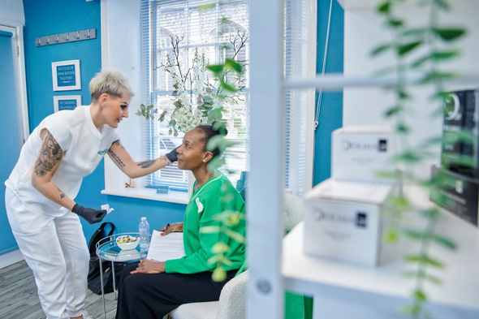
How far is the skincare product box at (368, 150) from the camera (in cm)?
63.3
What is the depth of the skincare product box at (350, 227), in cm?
54.3
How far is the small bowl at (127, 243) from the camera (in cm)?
235.6
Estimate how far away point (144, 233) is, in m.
2.514
